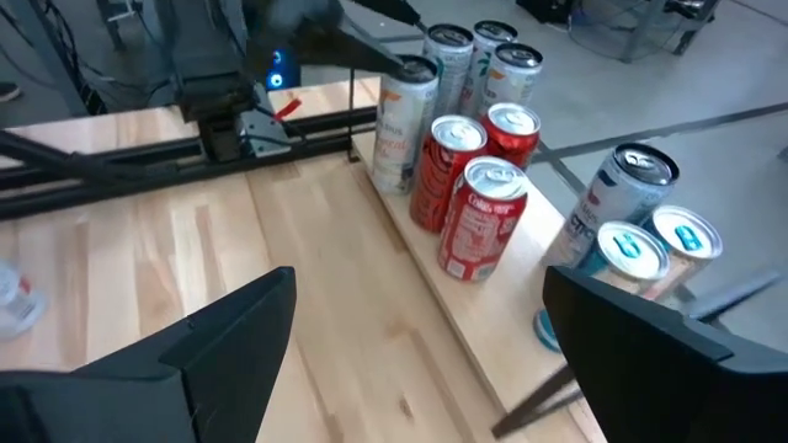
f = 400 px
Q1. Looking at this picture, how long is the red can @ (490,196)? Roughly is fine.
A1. 5 inches

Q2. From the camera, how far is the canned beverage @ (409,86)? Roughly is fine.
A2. 15 inches

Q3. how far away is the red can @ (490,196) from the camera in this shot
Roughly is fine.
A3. 13 inches

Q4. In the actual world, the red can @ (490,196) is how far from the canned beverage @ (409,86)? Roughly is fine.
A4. 5 inches

